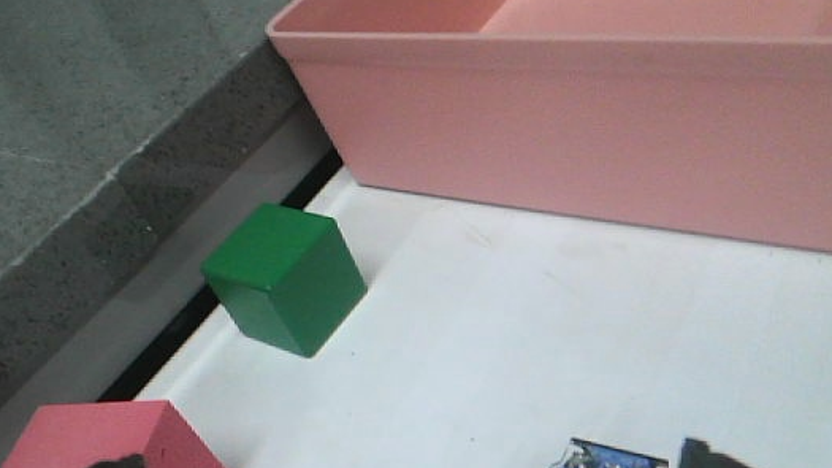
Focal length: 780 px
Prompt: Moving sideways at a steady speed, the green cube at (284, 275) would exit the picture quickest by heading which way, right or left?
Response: left

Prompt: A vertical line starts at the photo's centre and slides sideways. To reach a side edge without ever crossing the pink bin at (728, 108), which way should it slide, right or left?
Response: left

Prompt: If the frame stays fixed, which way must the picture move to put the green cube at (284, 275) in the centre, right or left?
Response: right

